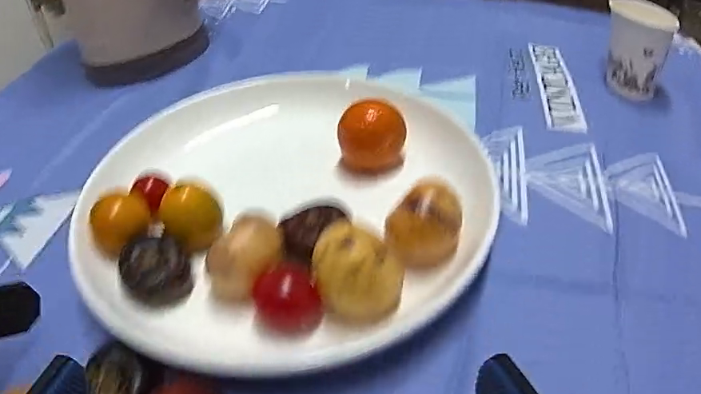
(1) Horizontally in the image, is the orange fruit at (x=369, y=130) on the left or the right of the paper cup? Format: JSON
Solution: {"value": "left"}
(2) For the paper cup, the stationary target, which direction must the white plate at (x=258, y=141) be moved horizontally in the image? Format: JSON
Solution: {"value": "right"}
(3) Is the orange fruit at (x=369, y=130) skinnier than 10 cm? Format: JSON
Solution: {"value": true}
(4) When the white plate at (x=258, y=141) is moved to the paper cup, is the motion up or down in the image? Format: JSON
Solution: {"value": "up"}
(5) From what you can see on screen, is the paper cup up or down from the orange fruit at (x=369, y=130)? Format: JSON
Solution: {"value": "up"}
